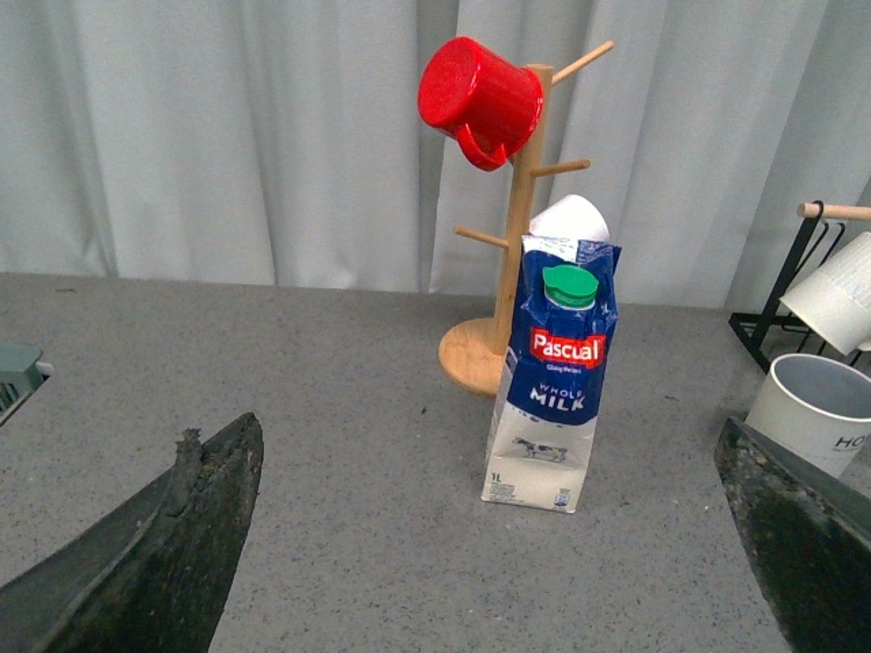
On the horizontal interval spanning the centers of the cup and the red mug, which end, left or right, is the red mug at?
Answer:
left
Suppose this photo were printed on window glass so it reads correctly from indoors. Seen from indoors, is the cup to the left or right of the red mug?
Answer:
right
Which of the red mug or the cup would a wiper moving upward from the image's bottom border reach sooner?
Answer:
the cup
